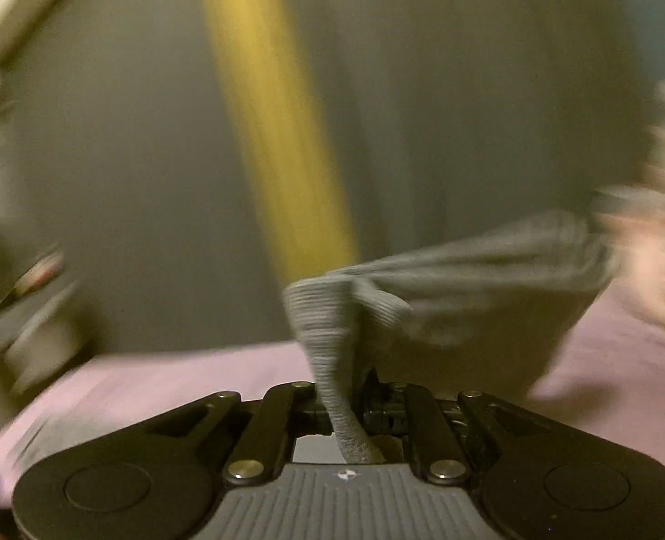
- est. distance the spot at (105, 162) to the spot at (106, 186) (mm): 50
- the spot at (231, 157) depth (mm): 510
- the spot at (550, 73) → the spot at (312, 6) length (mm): 394
